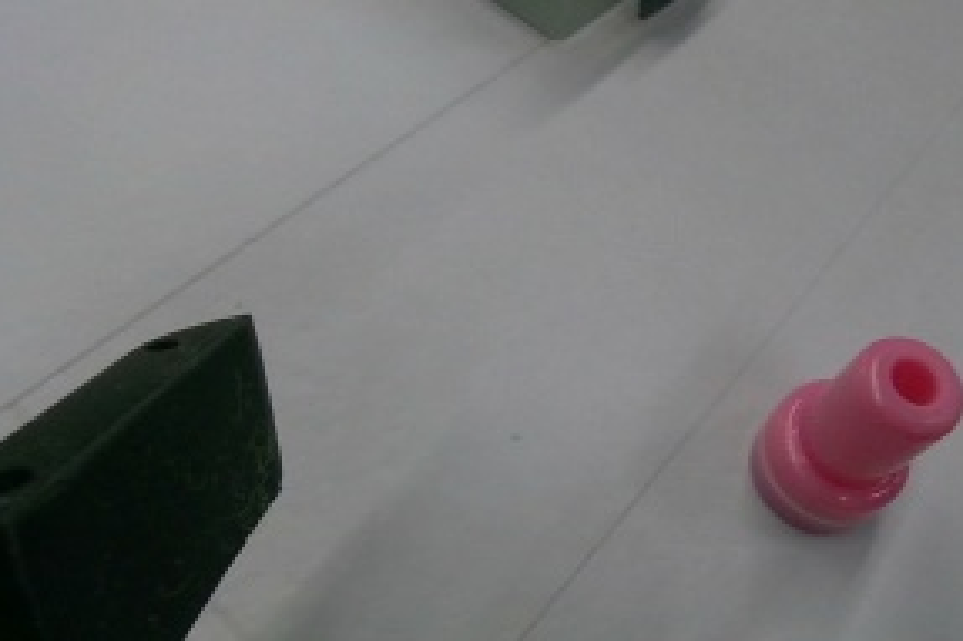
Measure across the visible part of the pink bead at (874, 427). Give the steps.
Real size ≈ 3.8 cm
Edges: (764, 493), (957, 378)
Size in pixels = √((957 − 764)² + (493 − 378)²) = 225 px
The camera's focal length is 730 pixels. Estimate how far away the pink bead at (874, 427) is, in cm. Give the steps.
Distance = focal length × real size / size in pixels = 730 × 3.8 / 225 = 12.3 cm
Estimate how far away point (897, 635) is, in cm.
13.0
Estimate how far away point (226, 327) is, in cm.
8.1
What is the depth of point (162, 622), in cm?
6.8
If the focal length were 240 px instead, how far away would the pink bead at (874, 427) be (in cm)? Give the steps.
Distance = focal length × real size / size in pixels = 240 × 3.8 / 225 = 4.1 cm
